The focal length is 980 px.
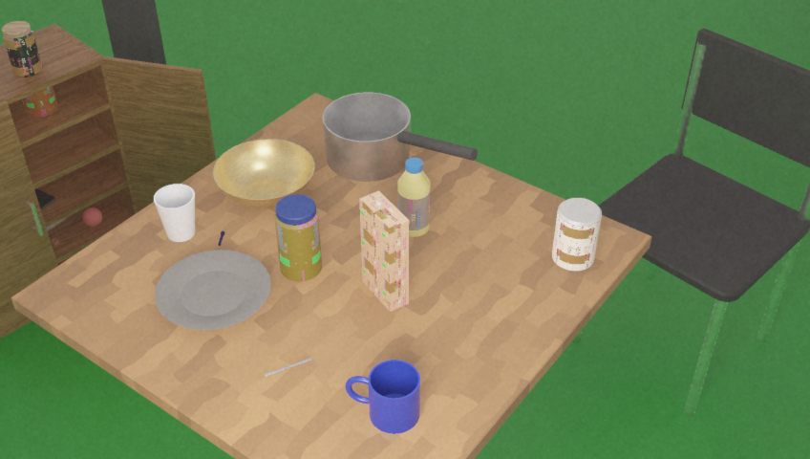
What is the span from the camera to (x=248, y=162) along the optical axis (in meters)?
1.902

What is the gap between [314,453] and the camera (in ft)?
4.636

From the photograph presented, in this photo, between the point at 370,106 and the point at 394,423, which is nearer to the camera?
the point at 394,423

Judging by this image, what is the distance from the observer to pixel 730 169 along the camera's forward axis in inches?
136.75

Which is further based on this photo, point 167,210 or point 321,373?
point 167,210

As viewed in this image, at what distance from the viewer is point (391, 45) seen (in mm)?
4126

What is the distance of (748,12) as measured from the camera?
434.3cm

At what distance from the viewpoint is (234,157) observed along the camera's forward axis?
6.187 feet

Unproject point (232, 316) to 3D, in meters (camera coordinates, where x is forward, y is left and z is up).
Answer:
(1.607, 0.281, -0.141)

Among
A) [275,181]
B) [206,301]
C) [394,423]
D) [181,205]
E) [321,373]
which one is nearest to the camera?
[394,423]

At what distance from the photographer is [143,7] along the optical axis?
2.946 m

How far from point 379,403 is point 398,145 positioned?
621 mm

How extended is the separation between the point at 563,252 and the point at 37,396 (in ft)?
5.505

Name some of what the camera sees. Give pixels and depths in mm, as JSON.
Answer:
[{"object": "bowl", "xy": [264, 172], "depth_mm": 1905}, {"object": "pot", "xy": [374, 125], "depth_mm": 2006}]

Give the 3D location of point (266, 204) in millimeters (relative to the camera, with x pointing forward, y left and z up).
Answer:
(1776, 251, 46)

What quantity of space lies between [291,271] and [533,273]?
1.361ft

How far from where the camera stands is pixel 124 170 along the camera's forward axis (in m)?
2.915

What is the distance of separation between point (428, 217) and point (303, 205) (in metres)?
0.257
